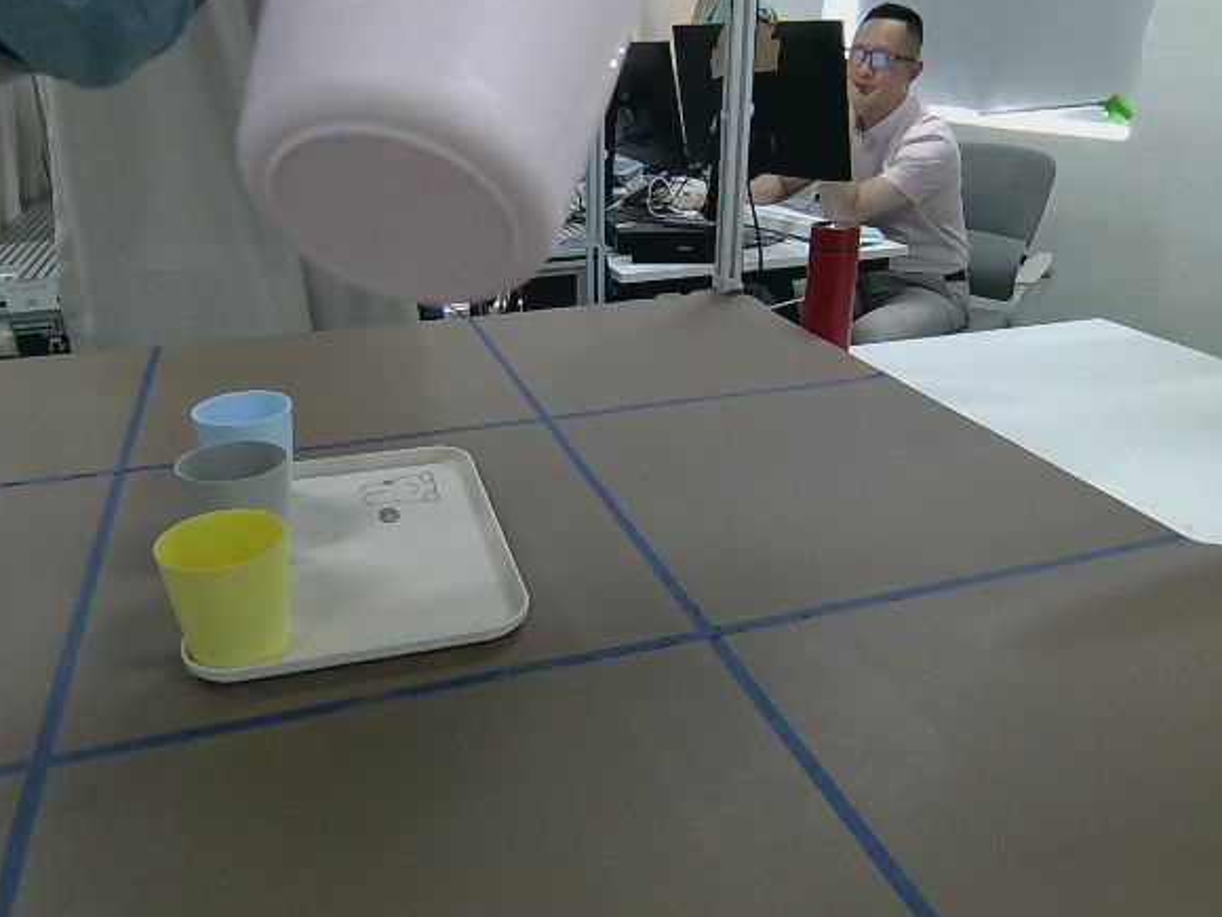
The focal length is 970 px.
Starting a slow downward pan at the top of the picture, which would a viewer see before the other: the light blue cup at pixel [232, 416] or the IKEA cup at pixel [241, 570]? the light blue cup
If the wrist turned the camera away from the light blue cup at pixel [232, 416], would it be turning right or left? right
Assuming grippers parked at each side edge of the image and the closer one picks things up, will the right gripper pick up the IKEA cup at pixel [241, 570]? no
